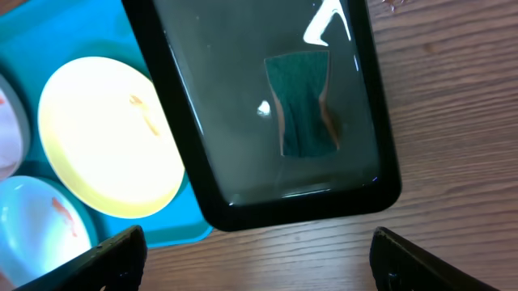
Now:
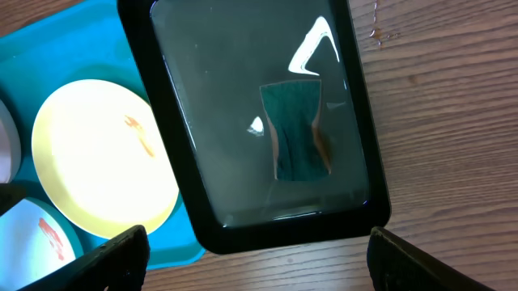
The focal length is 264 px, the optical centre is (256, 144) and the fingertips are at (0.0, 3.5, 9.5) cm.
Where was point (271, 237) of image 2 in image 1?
[279, 214]
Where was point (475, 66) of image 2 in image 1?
[500, 31]
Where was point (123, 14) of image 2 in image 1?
out of view
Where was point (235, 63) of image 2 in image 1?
[239, 35]
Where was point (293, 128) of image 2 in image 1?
[299, 102]
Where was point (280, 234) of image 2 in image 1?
[288, 211]
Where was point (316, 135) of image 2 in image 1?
[324, 109]
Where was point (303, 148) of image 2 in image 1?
[310, 123]
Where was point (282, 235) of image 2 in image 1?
[290, 212]
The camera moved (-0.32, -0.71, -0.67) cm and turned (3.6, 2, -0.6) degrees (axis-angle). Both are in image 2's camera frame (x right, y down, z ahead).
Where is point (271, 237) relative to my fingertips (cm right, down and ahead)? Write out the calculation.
Match in image 1: (279, 214)
Lens distortion: small
With the camera's turn undone = (279, 214) rotated by (-3.6, -2, 0.6) degrees = (269, 232)
Parallax in y = 232 - 237 = -5 px, too small to triangulate
Depth ≈ 27.1 cm
Right of the camera = (x - centre x) × depth / focal length = (271 - 256) × 27.1 / 264 = 1.5 cm
Down from the camera = (y - centre y) × depth / focal length = (237 - 144) × 27.1 / 264 = 9.5 cm
Offset = (right, down, depth) - fingertips = (1.5, 9.5, 27.1) - (0.0, 3.5, 9.5) = (1.5, 6.0, 17.6) cm
Between the fingers? no
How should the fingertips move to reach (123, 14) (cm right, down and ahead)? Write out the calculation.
Match in image 1: out of view, so can't triangulate
Depth ≈ 23.1 cm
Right of the camera ≈ -11.8 cm
Down from the camera ≈ -11.5 cm
Offset = (right, down, depth) - fingertips = (-11.8, -11.5, 23.1) - (0.0, 3.5, 9.5) = (-11.8, -15.0, 13.6) cm
Between the fingers? no
